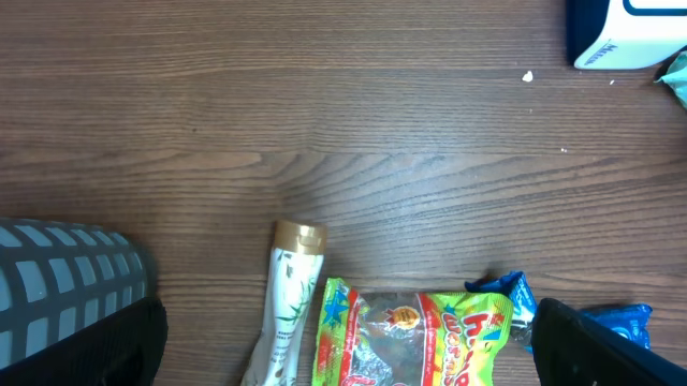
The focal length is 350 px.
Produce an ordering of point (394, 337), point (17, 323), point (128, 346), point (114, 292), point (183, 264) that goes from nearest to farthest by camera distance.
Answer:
1. point (128, 346)
2. point (17, 323)
3. point (114, 292)
4. point (394, 337)
5. point (183, 264)

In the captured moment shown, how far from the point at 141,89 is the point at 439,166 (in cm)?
31.8

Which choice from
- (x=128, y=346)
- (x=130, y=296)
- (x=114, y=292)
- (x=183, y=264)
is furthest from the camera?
(x=183, y=264)

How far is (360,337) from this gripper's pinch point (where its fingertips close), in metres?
0.233

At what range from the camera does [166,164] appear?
0.353 m

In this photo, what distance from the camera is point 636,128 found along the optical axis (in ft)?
1.187

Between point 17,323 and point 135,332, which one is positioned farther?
point 17,323

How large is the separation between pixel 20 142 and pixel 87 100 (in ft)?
0.258

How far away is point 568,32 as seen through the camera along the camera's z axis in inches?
14.47

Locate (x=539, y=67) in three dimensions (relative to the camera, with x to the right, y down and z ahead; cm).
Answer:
(20.4, -13.4, 36.5)

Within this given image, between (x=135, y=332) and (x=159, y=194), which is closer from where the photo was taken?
(x=135, y=332)

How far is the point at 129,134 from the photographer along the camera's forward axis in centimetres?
35.4

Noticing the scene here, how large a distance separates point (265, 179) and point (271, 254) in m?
0.080

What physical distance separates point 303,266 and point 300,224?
0.036 metres

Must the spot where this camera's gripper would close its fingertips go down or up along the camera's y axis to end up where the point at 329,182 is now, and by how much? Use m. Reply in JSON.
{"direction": "up", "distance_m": 0.045}

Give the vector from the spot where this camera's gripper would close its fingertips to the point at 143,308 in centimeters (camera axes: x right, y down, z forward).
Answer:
(-5.1, -0.4, -0.7)

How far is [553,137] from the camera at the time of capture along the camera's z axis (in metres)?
0.360

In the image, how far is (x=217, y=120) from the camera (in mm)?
357

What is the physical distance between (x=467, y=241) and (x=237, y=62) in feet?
0.983

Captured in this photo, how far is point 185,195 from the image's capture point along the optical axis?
351 millimetres

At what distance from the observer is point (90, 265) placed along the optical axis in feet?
0.767

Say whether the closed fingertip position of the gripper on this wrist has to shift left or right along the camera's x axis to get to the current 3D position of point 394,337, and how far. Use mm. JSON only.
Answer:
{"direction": "right", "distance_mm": 44}

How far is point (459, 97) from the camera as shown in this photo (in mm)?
362

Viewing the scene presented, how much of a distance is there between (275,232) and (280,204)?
0.029 meters

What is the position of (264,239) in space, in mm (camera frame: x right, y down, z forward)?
(-81, 46, 350)

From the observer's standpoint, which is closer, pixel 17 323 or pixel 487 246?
pixel 17 323

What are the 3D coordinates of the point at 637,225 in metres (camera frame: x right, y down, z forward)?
(0.301, 0.033, 0.356)
